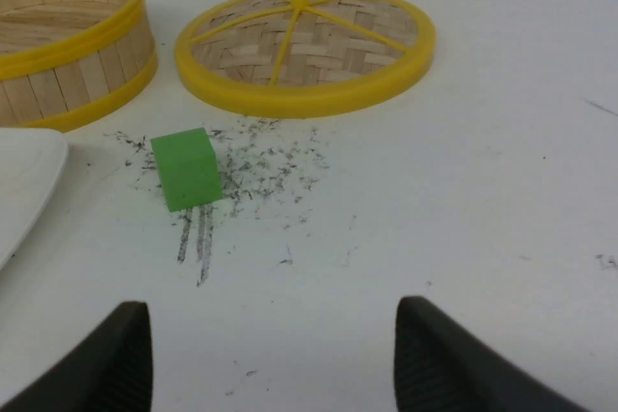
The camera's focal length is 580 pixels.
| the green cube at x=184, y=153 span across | 35 mm |
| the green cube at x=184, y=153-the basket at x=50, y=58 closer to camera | the green cube |
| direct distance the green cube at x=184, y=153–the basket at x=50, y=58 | 141 mm |
